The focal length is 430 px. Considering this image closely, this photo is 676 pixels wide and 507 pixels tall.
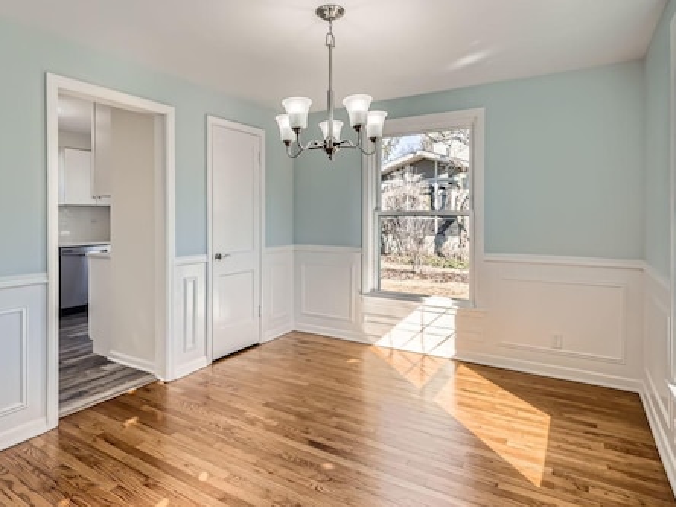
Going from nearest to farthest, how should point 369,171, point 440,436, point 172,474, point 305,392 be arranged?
point 172,474 < point 440,436 < point 305,392 < point 369,171

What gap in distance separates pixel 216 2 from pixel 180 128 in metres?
1.46

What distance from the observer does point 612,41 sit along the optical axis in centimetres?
287

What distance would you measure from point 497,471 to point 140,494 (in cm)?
178

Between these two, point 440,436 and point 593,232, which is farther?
point 593,232

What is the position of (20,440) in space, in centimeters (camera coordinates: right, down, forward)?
(-189, 111, 255)

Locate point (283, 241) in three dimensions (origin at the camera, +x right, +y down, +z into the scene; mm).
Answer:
(-619, -149, 4809)

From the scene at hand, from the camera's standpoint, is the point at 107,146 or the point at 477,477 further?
the point at 107,146

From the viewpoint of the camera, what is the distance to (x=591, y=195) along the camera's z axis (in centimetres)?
345

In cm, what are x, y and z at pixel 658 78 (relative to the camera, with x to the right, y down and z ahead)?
(194, -107, 261)

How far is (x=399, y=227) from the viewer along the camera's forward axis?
438 cm

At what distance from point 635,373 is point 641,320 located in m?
0.44

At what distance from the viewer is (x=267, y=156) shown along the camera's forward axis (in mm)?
4509

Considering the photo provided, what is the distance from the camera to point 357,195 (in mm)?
4491

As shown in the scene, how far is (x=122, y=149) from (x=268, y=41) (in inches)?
70.0

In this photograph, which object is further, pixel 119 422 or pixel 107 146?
pixel 107 146

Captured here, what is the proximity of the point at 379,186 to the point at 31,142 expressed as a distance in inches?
118

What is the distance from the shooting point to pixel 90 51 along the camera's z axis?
2792 mm

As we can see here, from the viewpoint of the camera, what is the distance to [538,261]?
367 cm

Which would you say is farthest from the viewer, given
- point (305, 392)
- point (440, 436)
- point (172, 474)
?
point (305, 392)

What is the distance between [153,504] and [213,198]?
98.7 inches

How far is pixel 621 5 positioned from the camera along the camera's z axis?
237cm

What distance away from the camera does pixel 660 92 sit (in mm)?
2577
